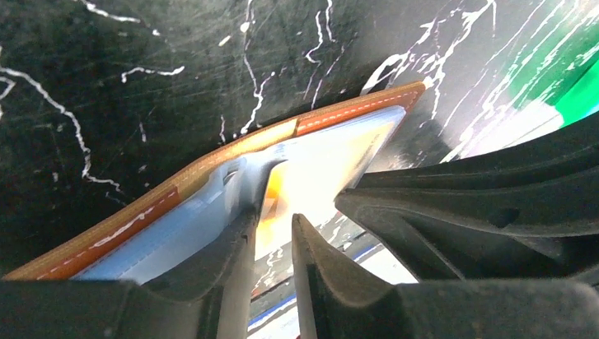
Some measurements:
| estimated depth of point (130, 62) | 6.7cm |
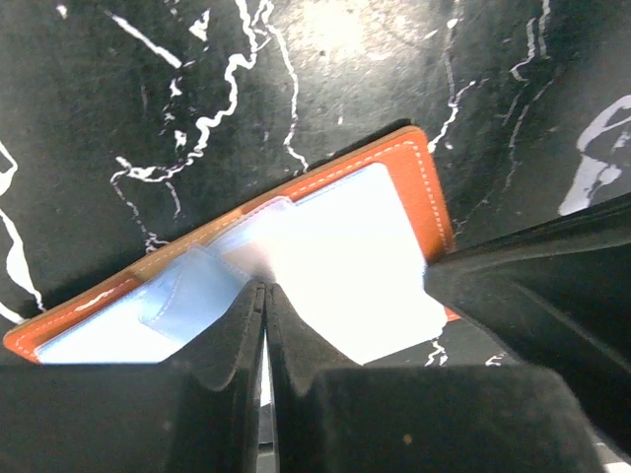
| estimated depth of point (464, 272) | 14.8cm |
